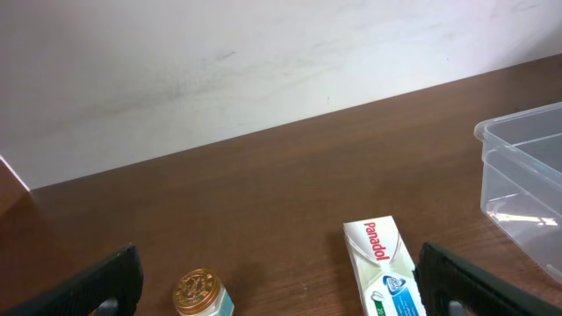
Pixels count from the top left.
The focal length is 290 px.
[request] need to line the fingers up with the small gold-lidded jar at pixel 200,294, which way, left or right?
[1] right
[2] left
[reply] 2
[request] Tool tip moves 2 inches along its heading. Still short of the small gold-lidded jar at pixel 200,294 afterwards?
[1] Yes
[2] No
[reply] 1
[request] How far left or right, up or down, and forward or back must the fingertips move to reach the white Panadol box at pixel 386,268?
[1] right by 3.5 inches, down by 4.6 inches, forward by 4.2 inches
[2] left by 3.5 inches, up by 4.6 inches, forward by 4.2 inches
[3] right by 3.5 inches, up by 4.6 inches, forward by 4.2 inches
[4] left by 3.5 inches, down by 4.6 inches, forward by 4.2 inches
[reply] 1
[request] up or down, tool frame, gripper line to the small gold-lidded jar at pixel 200,294, how far
[1] up by 5.2 inches
[2] down by 5.2 inches
[reply] 2
